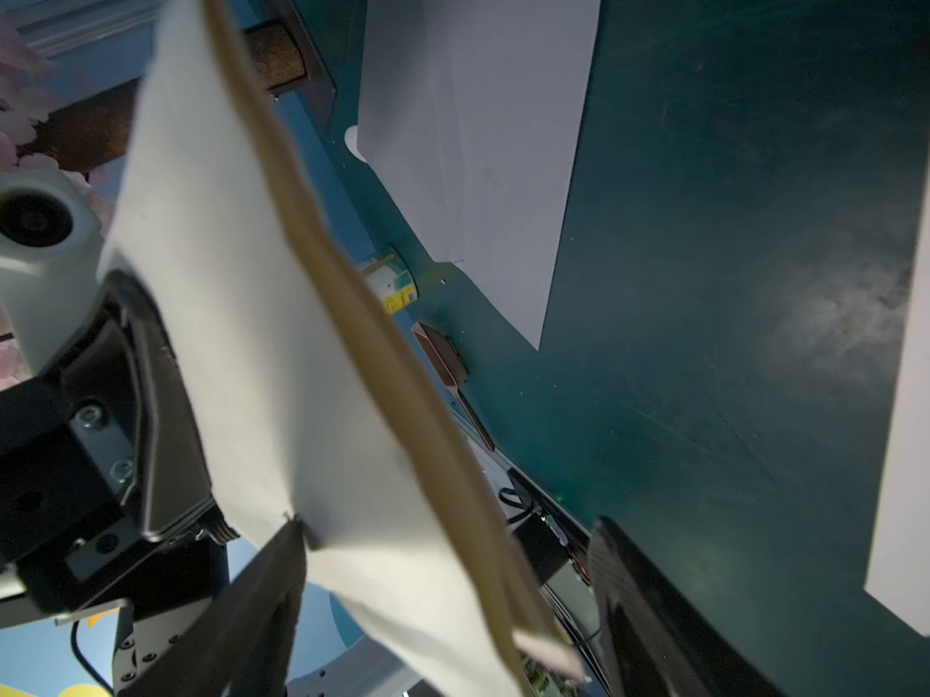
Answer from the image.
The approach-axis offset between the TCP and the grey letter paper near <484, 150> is 17.9 cm.
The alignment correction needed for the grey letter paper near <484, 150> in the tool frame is 2.4 cm to the right and 7.2 cm up.
